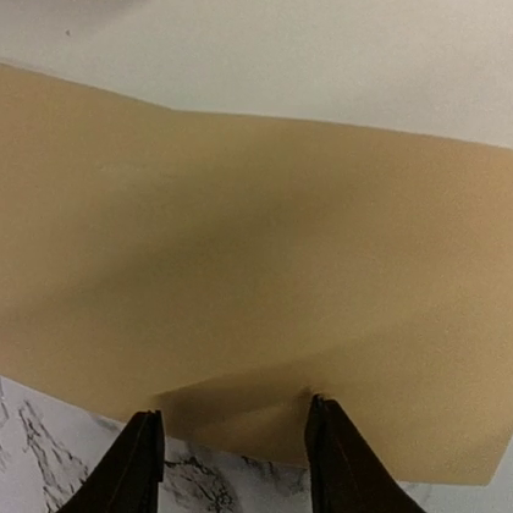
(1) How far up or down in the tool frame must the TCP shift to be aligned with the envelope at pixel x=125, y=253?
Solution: 3.6 centimetres up
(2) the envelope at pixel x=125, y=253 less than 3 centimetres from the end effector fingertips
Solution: No
